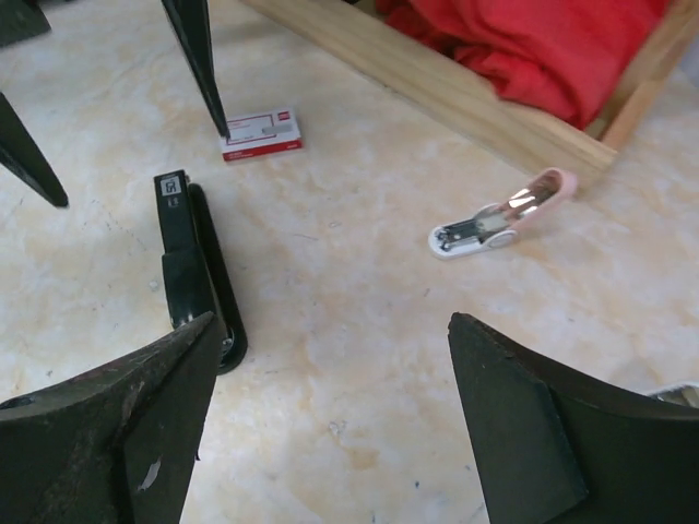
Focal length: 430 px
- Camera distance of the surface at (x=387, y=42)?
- 36.4 centimeters
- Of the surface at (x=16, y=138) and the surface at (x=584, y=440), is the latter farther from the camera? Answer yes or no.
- no
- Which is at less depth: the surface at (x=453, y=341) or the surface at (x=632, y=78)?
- the surface at (x=453, y=341)
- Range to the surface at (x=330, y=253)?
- 33.7 centimeters
